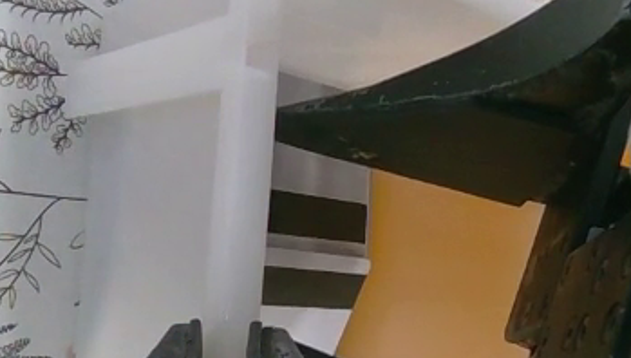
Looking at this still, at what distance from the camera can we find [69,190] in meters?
0.21

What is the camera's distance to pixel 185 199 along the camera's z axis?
167mm

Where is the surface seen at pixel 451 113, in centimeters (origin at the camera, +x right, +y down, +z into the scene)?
(2.8, -1.4, 17.0)

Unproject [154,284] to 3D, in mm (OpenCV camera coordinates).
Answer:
(-37, 24, 175)

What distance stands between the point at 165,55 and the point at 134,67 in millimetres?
14

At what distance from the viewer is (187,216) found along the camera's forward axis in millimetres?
165

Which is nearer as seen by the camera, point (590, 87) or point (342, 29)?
point (590, 87)

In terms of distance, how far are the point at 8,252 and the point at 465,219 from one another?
0.455ft

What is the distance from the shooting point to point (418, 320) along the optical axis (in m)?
0.25

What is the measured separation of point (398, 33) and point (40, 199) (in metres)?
0.10

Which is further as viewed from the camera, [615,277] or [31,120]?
[31,120]

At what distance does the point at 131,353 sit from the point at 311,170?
85 mm

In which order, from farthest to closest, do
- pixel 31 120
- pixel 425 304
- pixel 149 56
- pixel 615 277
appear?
1. pixel 425 304
2. pixel 31 120
3. pixel 149 56
4. pixel 615 277

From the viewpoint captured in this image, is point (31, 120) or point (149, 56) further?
point (31, 120)

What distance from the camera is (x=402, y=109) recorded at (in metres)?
0.18

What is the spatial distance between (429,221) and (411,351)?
0.140ft

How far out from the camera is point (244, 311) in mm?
144

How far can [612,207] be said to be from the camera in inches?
6.62

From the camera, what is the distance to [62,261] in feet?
0.67

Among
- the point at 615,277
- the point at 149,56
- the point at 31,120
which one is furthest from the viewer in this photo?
the point at 31,120

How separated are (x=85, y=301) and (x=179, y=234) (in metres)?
0.05

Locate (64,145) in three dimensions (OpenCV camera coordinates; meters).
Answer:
(-0.068, -0.009, 0.206)

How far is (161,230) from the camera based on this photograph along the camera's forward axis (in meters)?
0.17
